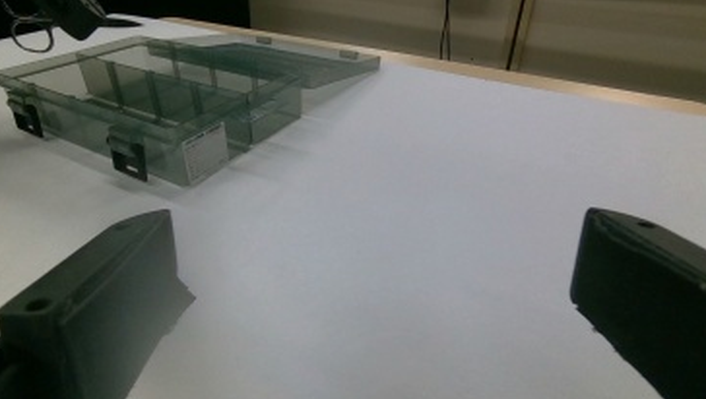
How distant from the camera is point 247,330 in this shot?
0.17m

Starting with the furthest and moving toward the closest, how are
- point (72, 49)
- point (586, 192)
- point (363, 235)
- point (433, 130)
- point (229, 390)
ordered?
point (72, 49)
point (433, 130)
point (586, 192)
point (363, 235)
point (229, 390)

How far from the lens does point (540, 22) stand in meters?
1.38

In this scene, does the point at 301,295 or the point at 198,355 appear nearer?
the point at 198,355

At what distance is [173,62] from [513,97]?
0.31m

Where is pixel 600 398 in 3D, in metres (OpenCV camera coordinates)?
(0.088, 0.071, 0.153)

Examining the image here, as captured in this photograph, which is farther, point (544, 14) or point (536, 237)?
point (544, 14)

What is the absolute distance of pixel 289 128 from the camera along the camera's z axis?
12.78 inches

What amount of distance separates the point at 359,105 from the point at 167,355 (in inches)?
10.06

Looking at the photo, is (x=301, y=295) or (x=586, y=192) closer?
(x=301, y=295)

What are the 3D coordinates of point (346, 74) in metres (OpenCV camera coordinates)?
(-0.007, -0.122, 0.409)

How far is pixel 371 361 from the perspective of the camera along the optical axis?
163 millimetres

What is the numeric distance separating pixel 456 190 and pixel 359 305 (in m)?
0.11

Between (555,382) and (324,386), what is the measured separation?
0.09m

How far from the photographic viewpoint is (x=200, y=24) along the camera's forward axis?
26.97 inches

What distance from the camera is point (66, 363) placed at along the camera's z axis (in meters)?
0.05

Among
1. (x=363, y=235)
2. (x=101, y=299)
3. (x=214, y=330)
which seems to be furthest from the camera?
(x=363, y=235)

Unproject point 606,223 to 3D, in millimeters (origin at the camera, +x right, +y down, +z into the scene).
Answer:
(49, 5, 83)

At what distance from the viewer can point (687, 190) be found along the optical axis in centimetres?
26.1

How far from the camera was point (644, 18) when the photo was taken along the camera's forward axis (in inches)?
49.64

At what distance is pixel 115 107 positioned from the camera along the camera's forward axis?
0.35 m

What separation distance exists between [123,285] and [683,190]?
30.7 centimetres

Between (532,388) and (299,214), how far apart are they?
0.458 feet
